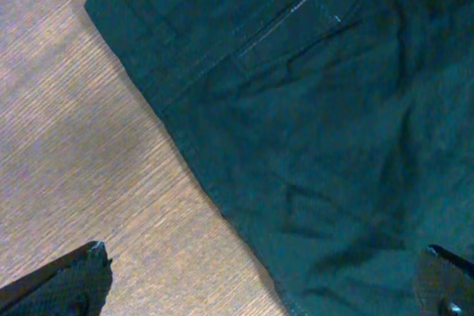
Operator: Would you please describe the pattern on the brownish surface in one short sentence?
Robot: It has fine, streaky diagonal lines, rather like wood grain.
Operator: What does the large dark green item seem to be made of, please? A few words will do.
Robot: Woven fabric or cloth
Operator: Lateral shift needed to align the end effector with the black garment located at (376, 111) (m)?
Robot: 0.081 to the right
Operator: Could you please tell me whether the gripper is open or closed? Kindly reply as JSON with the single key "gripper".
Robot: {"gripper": "open"}
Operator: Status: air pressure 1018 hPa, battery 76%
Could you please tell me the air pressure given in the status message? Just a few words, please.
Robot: 1018 hPa
